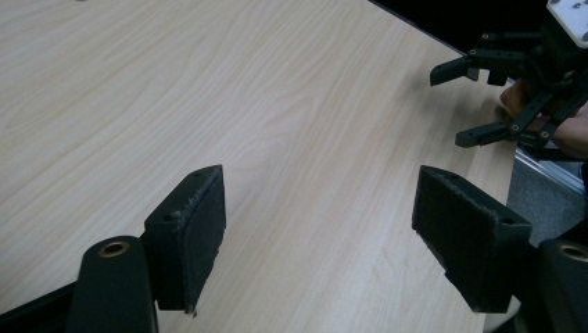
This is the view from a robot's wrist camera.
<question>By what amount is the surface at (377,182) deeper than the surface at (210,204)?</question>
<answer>Around 20.8 centimetres deeper.</answer>
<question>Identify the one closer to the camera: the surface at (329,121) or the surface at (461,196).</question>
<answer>The closer one is the surface at (461,196).</answer>
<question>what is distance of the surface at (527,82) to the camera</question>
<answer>That's 29.3 centimetres.</answer>
